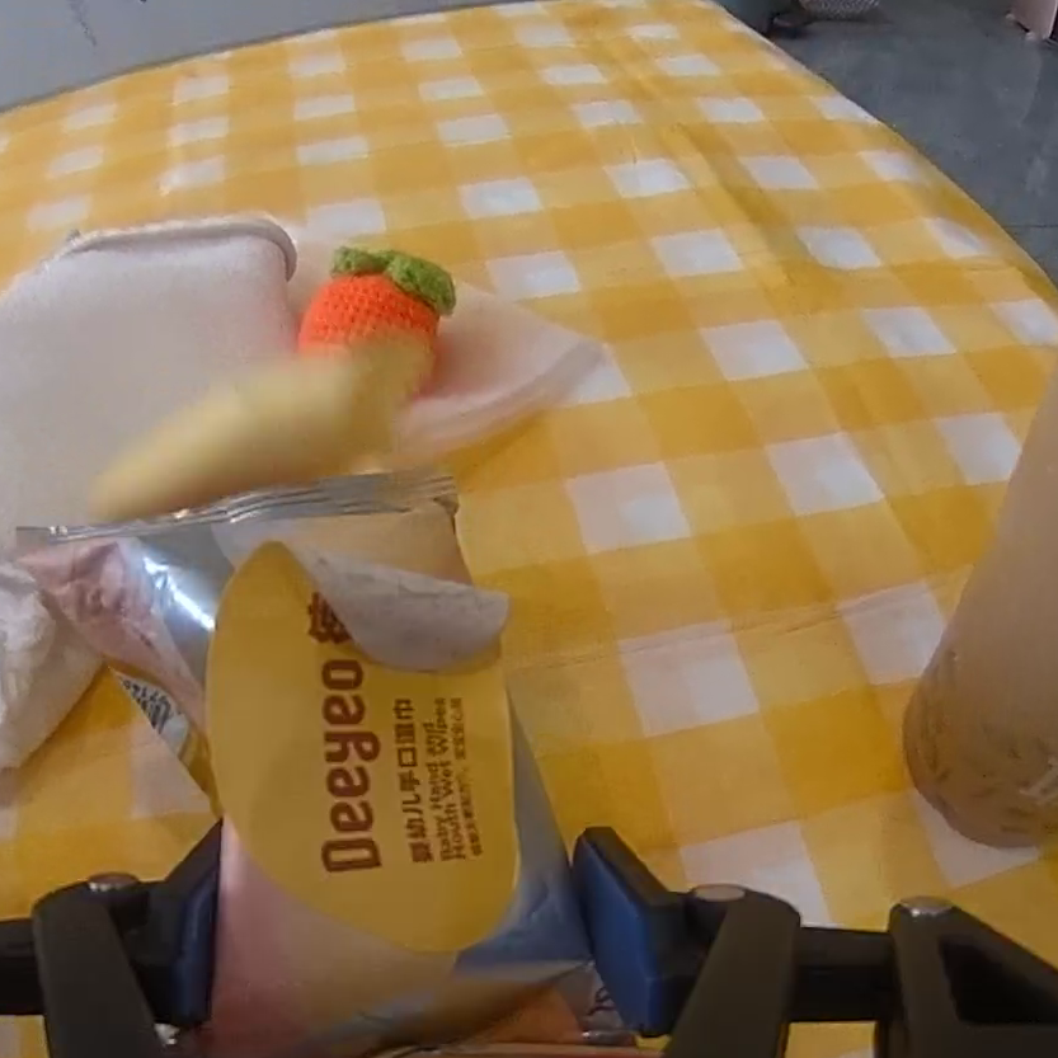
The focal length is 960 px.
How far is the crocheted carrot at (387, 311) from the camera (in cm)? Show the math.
True size ≈ 3.6 cm
Edge pixels: (318, 292), (438, 325)
Size in the image = √((438 - 318)² + (325 - 292)²) = 124 px
Depth = focal length · true size / size in the image = 960 · 3.6 / 124 = 27.9 cm
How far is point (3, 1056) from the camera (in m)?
0.189
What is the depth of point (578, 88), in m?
0.393
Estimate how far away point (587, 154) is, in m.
0.356
